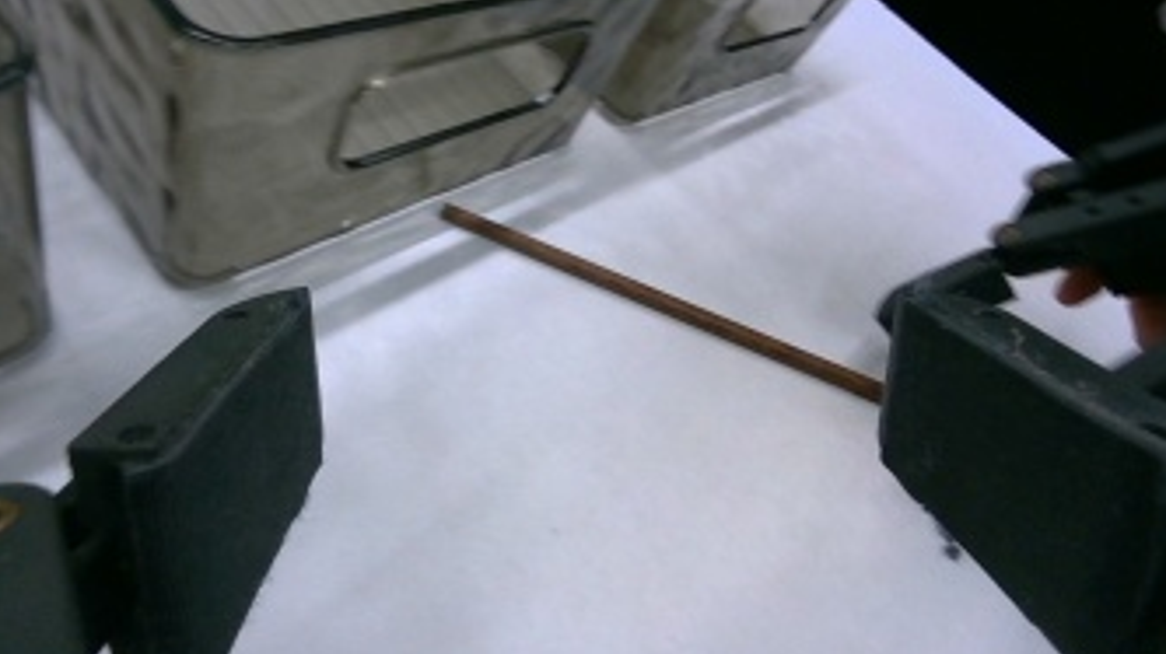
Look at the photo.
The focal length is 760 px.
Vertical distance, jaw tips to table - 85 mm
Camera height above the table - 166 mm
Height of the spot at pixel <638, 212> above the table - 0 mm
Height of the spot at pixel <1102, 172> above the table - 86 mm
